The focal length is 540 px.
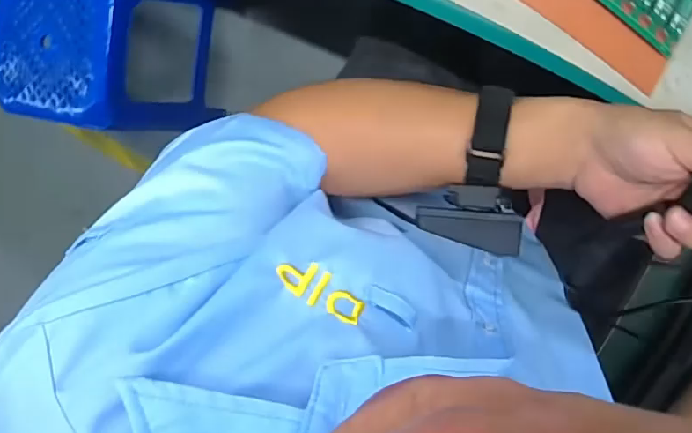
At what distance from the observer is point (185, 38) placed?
3.728ft

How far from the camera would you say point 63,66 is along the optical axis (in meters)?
0.752

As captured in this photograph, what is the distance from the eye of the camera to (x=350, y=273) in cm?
27.8

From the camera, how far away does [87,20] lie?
729 mm

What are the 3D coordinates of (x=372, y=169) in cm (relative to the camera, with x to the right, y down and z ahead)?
(1.8, -3.1, 35.9)

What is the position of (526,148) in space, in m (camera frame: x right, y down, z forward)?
(0.116, -0.039, 0.333)

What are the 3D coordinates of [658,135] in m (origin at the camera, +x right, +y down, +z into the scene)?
(0.182, -0.036, 0.274)

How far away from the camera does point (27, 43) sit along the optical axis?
29.04 inches

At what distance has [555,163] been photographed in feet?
1.083

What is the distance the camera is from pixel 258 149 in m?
0.324

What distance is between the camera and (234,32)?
1.121m

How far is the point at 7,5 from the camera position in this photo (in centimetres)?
71.8
